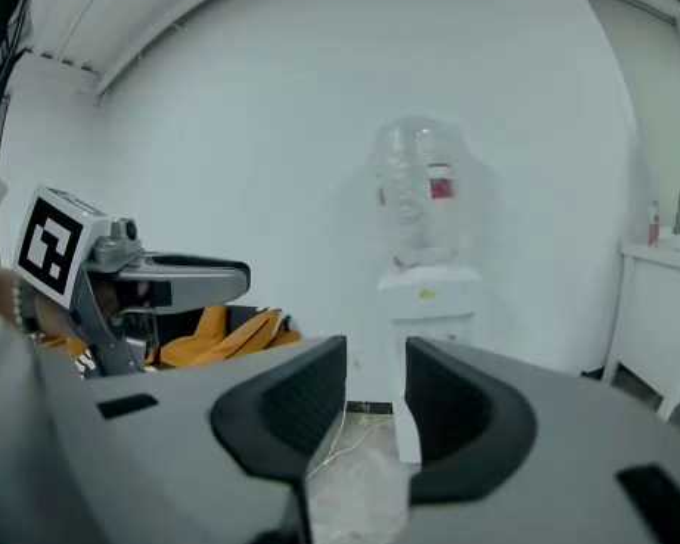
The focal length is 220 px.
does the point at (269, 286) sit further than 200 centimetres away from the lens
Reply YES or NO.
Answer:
NO
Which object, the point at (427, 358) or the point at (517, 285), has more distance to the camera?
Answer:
point at (517, 285)
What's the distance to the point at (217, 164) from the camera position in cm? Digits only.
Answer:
106.0
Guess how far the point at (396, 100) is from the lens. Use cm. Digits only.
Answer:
71.5
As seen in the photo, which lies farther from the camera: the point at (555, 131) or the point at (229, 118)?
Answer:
point at (229, 118)
